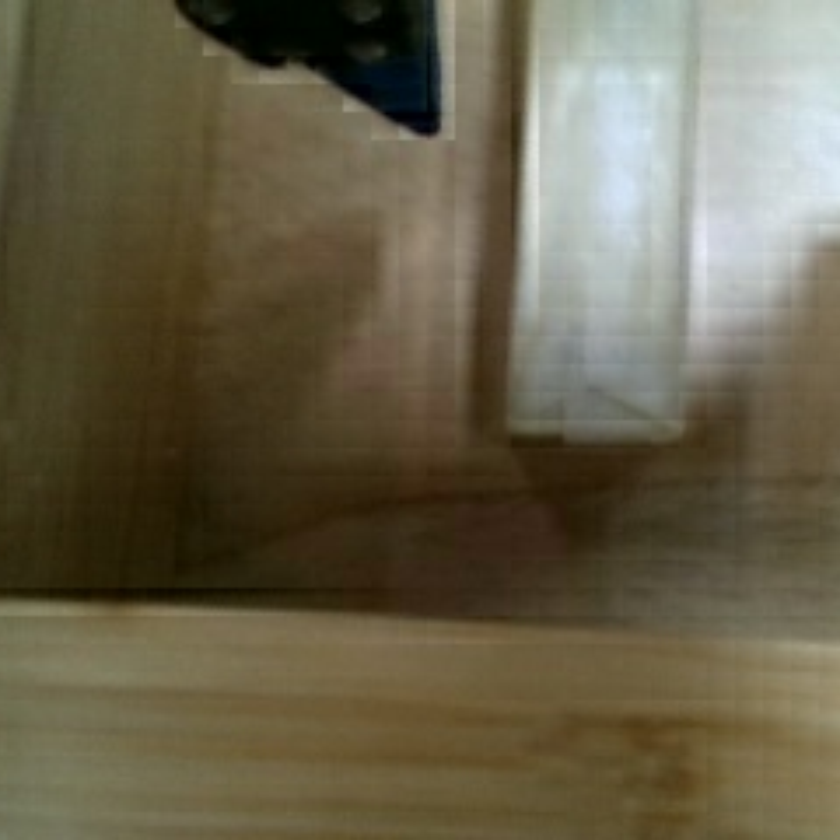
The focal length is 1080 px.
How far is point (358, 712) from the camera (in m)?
0.113
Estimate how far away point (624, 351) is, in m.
0.184
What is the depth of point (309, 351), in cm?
21.9
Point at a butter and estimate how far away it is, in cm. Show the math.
Position in the image: (596, 225)
Edges: (521, 214), (692, 223)
Apparent span = √((692 - 521)² + (223 - 214)²) = 171 px
Actual span ≈ 3.0 cm
Depth = focal length × actual span / apparent span = 1080 × 3.0 / 171 = 18.9 cm
